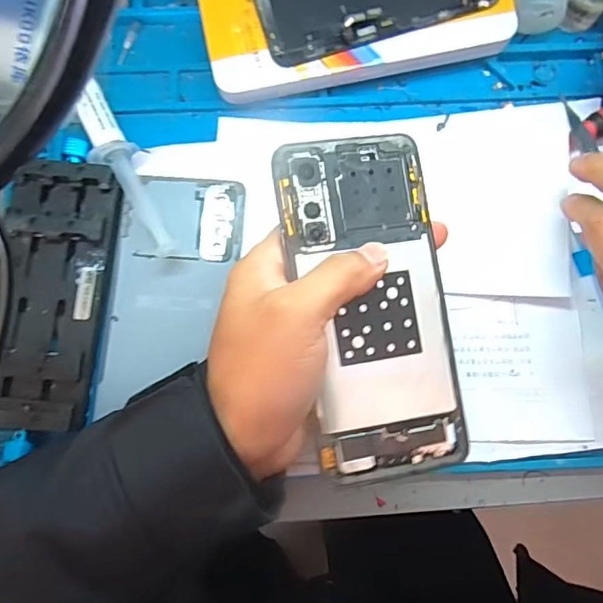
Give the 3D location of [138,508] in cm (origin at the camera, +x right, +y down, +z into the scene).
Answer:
(-6.7, 8.4, 20.9)

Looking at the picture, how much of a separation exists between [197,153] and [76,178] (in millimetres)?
72

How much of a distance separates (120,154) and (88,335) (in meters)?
0.11

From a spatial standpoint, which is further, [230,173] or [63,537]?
[230,173]

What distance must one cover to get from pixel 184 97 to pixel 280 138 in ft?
0.23

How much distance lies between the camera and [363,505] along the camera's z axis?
0.931 feet

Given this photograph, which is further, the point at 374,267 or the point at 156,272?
the point at 156,272

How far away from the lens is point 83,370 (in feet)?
0.92

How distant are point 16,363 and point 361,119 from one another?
0.819 feet

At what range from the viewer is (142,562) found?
0.694ft

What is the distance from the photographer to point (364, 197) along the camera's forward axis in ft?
0.82

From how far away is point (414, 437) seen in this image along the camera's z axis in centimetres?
24.3

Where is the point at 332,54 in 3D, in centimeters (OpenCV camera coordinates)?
(1.8, -14.8, 31.6)

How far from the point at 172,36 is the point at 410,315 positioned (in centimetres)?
25.1

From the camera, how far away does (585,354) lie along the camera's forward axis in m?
0.30

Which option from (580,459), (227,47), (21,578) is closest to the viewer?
(21,578)

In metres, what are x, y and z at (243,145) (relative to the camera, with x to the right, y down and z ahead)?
(-0.036, -0.096, 0.320)

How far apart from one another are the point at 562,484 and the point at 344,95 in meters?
0.27

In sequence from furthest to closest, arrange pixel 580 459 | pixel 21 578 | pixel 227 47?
pixel 227 47 → pixel 580 459 → pixel 21 578

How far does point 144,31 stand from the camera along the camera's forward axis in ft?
1.14

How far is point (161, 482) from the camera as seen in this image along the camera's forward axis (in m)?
0.21

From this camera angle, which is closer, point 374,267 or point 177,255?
point 374,267

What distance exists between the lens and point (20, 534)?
20.5 cm
